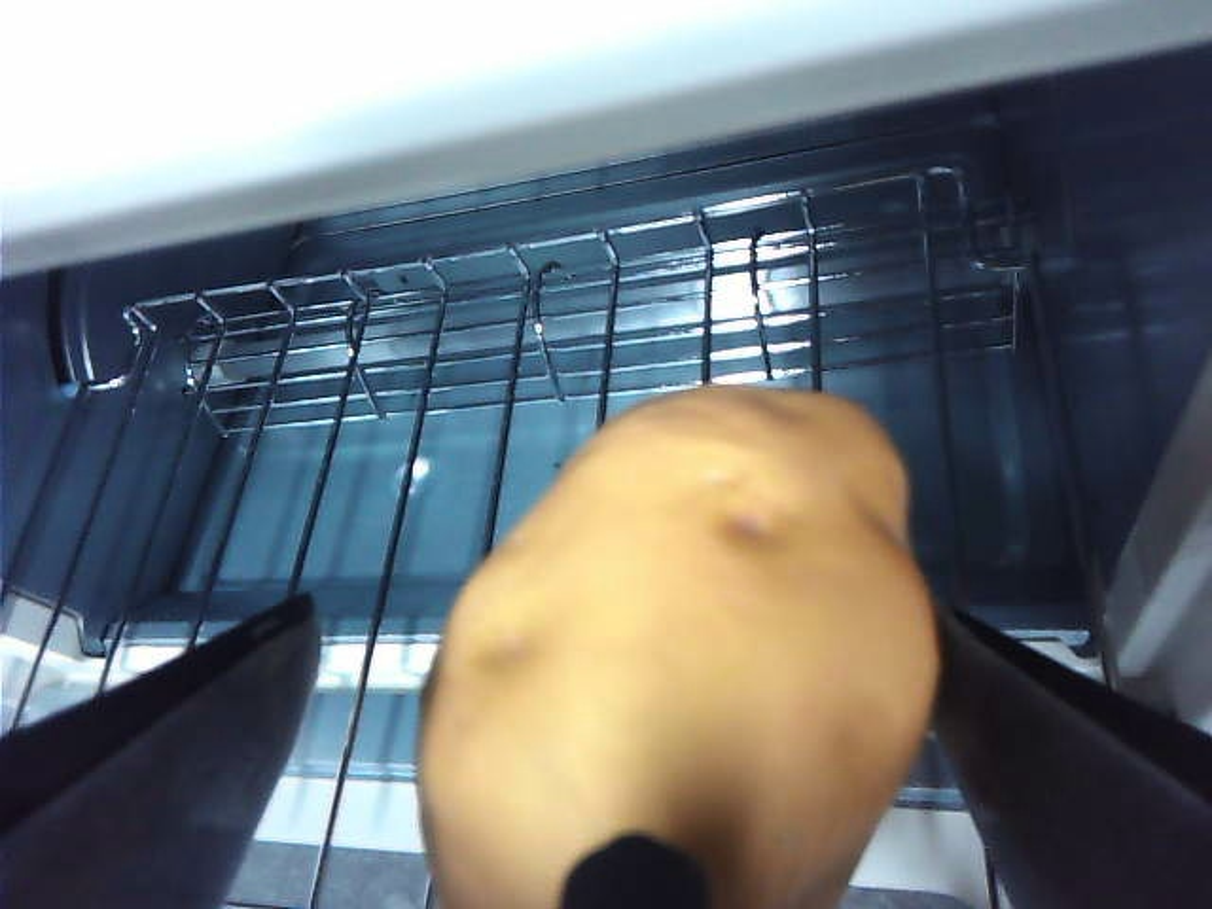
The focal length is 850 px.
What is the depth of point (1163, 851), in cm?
8.3
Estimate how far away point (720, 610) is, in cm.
8.5
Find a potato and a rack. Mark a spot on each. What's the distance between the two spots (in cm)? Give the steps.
Potato: at (682, 646), depth: about 8.3 cm
Rack: at (476, 379), depth: about 29.2 cm
Offset across the image: about 7.1 cm
Depth offset = 29.2 - 8.3 = 20.9 cm
Total distance = sqrt(offset across the image^2 + depth offset^2) = sqrt(7.1^2 + 20.9^2) = 22.1 cm
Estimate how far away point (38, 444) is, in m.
0.227
